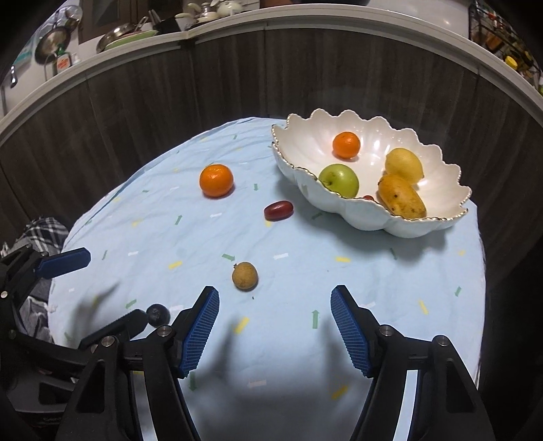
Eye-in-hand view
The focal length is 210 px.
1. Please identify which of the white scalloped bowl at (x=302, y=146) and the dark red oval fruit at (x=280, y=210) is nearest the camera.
the dark red oval fruit
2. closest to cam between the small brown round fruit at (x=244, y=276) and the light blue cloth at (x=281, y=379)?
the light blue cloth
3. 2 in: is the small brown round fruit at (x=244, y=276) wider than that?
no
